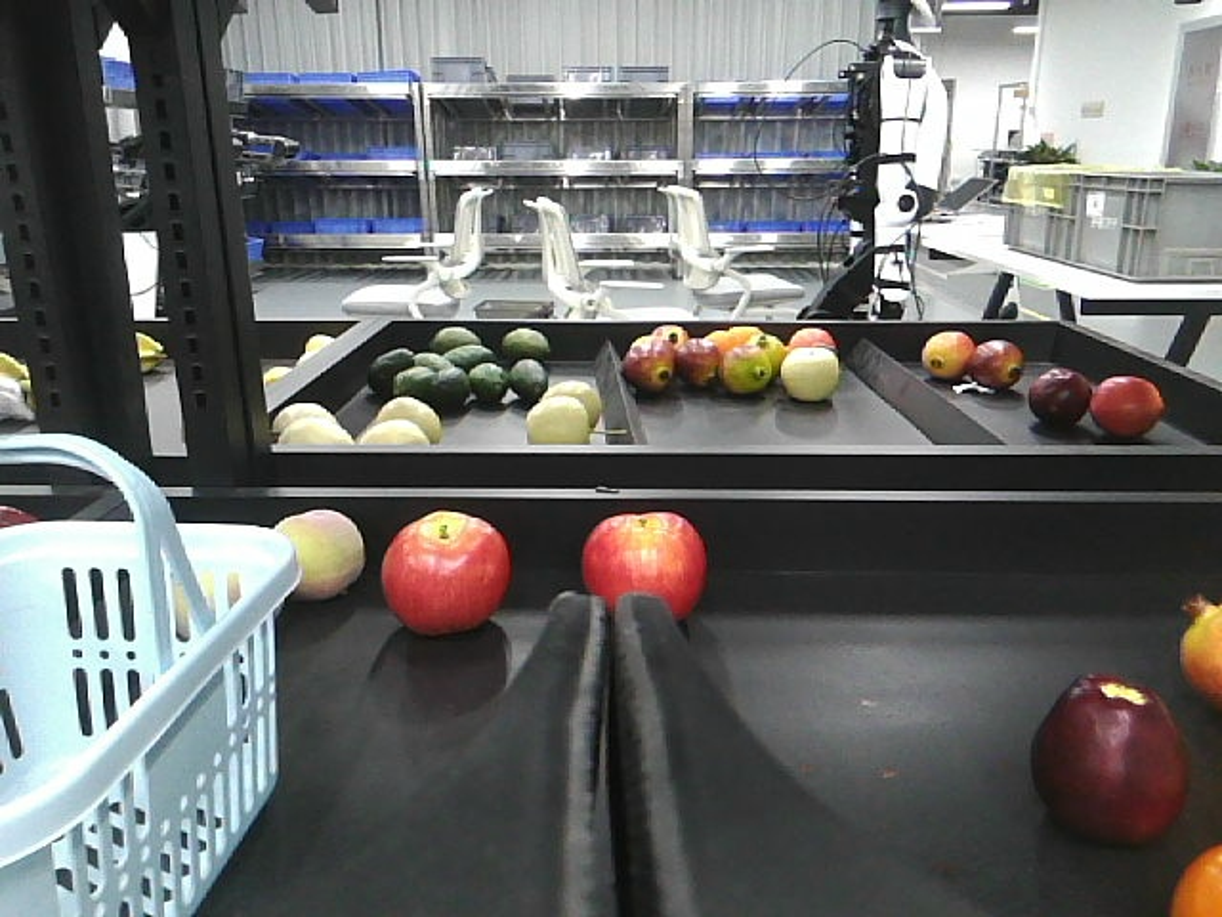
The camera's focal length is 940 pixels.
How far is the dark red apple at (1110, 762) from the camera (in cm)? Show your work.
Real size ≈ 8.6 cm
Edge pixels: (1110, 677), (1110, 843)
Apparent size = 843 − 677 = 166 px
Depth = focal length × real size ÷ apparent size = 940 × 8.6 ÷ 166 = 48.7 cm
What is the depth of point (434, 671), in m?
0.695
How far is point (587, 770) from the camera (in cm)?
8.0
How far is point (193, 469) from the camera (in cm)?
87.5
